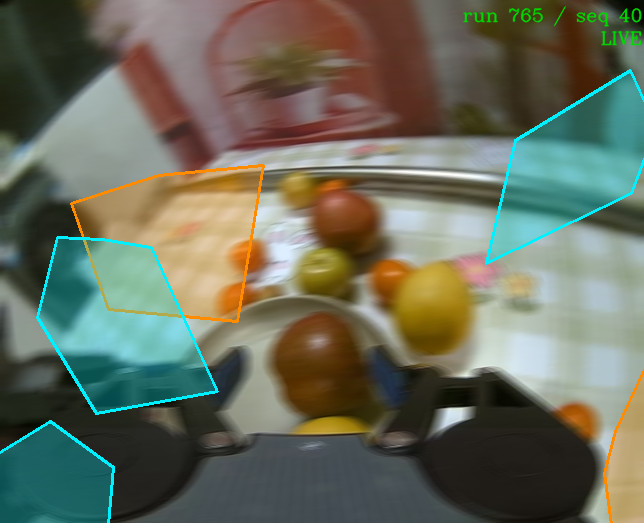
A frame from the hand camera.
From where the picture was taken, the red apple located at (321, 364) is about 5 inches away.
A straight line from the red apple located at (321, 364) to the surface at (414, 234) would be 8 inches long.
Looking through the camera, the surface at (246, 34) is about 20 inches away.
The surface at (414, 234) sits 11 inches from the camera.
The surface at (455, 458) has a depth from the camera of 2 inches.
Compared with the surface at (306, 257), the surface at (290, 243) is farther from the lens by 3 inches.
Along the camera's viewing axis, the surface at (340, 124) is 25 inches out.
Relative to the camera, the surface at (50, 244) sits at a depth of 43 inches.
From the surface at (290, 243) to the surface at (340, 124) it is 18 inches.
